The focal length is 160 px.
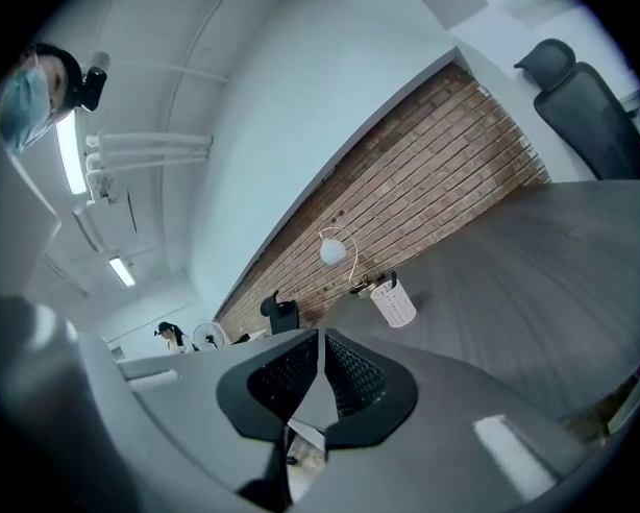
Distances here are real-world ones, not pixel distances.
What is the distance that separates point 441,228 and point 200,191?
2.484 meters

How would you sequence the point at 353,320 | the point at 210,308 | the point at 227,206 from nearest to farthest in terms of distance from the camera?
1. the point at 353,320
2. the point at 227,206
3. the point at 210,308

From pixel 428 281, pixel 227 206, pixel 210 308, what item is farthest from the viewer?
pixel 210 308

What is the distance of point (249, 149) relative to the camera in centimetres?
100.6

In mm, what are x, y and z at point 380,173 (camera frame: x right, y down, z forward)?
(318, -433, 733)

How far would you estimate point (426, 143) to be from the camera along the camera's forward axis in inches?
22.11

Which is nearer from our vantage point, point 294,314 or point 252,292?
point 294,314

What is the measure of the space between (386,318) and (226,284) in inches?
83.10

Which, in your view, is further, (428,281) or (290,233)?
(290,233)

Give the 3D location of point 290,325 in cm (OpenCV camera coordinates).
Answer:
(-22.2, 51.8, 110.8)

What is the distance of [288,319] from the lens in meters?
1.149

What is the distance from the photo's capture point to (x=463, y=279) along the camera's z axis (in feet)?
1.045

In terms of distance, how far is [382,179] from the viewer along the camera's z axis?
2.429 ft

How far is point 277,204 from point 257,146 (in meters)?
0.476

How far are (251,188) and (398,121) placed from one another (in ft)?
3.500

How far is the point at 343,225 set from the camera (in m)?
0.943

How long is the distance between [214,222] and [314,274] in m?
1.400

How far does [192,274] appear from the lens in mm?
3131

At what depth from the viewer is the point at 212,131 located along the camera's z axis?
1234 mm

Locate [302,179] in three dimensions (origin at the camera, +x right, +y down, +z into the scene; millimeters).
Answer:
(-99, -441, 847)

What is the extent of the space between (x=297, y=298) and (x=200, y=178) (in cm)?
191.2

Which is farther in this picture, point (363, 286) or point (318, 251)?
point (318, 251)

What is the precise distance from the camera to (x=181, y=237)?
2571 millimetres
